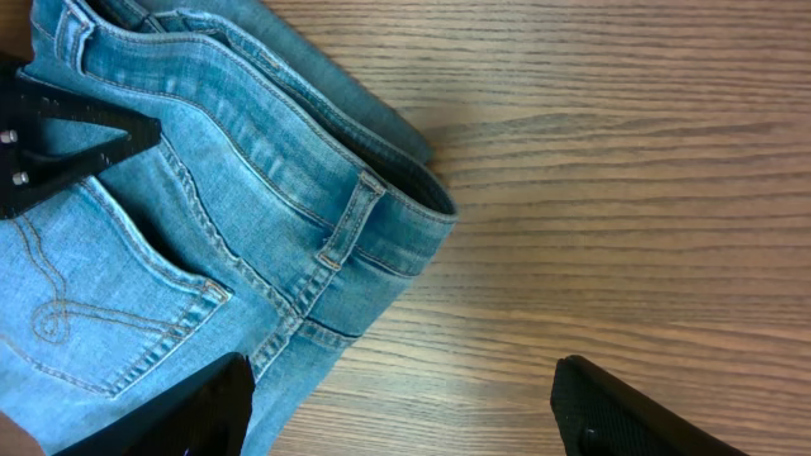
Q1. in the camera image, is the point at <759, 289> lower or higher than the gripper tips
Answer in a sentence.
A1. The point at <759, 289> is higher in the camera image.

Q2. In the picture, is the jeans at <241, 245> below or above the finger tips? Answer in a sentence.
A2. In the picture, the jeans at <241, 245> is above the finger tips.

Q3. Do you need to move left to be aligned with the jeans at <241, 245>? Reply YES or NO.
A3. YES.

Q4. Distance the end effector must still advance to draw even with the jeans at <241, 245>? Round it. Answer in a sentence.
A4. The forward offset of the jeans at <241, 245> from the gripper's fingertips along the approach axis is 6 in.

